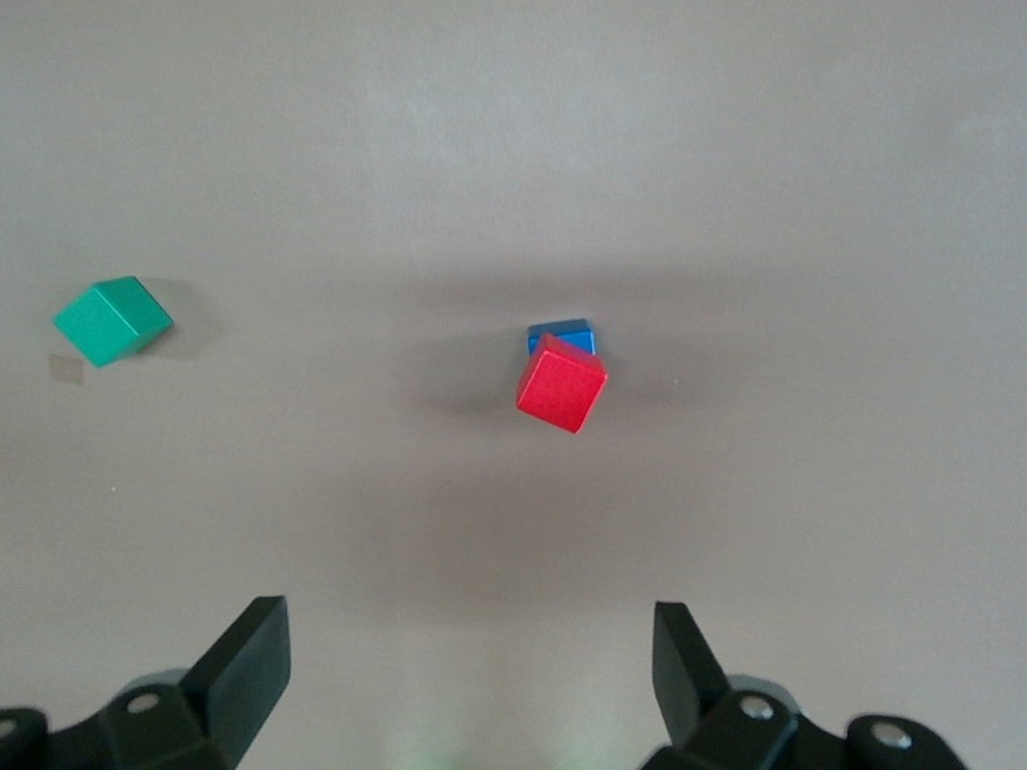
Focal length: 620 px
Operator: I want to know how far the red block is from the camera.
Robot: About 42.6 centimeters.
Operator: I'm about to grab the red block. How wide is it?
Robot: About 5.3 centimeters.
